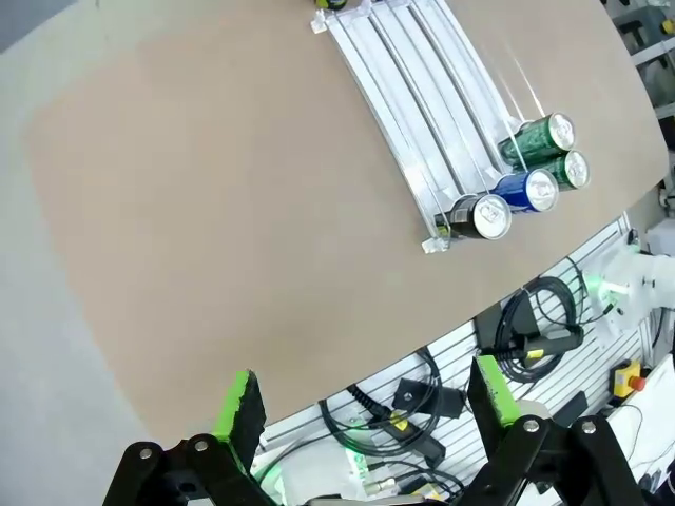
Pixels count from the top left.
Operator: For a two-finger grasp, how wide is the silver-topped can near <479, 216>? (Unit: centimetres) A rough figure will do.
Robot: Roughly 5 centimetres.
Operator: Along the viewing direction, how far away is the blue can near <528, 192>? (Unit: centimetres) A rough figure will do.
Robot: Depth: 40 centimetres.
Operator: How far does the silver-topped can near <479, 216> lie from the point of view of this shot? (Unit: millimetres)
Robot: Somewhere near 413 millimetres.
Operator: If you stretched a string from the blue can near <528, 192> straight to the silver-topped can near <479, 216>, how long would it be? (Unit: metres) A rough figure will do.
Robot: Estimated: 0.07 metres.
